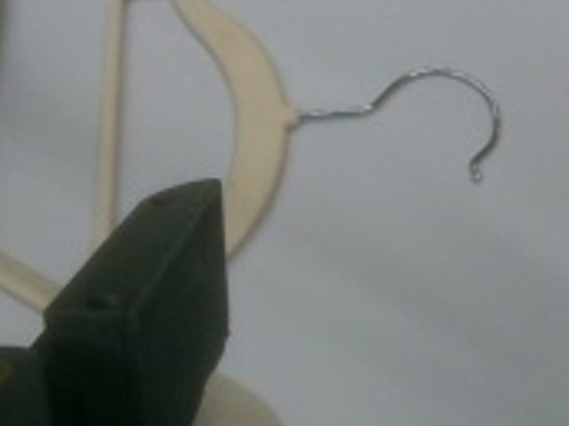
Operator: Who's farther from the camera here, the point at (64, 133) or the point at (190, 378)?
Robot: the point at (64, 133)
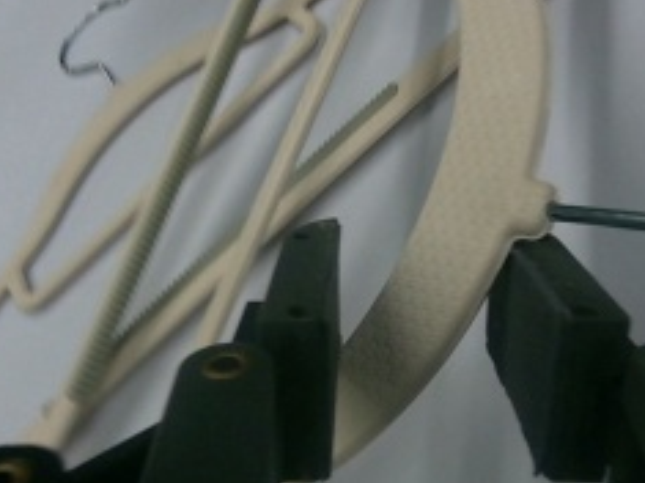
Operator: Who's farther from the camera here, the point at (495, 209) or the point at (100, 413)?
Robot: the point at (100, 413)
